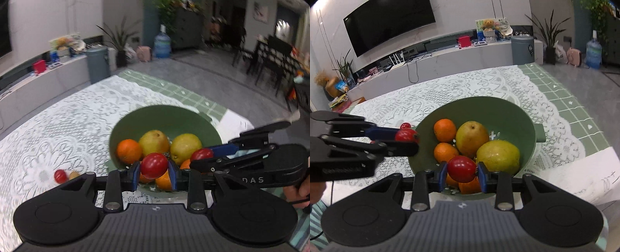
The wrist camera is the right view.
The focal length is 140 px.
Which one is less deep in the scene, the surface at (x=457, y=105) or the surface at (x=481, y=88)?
surface at (x=457, y=105)
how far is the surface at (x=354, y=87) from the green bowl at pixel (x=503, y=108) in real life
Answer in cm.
229.3
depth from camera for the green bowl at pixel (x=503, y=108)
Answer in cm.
26.0
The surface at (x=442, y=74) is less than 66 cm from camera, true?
No.
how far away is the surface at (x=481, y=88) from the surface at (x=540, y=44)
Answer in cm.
144.4
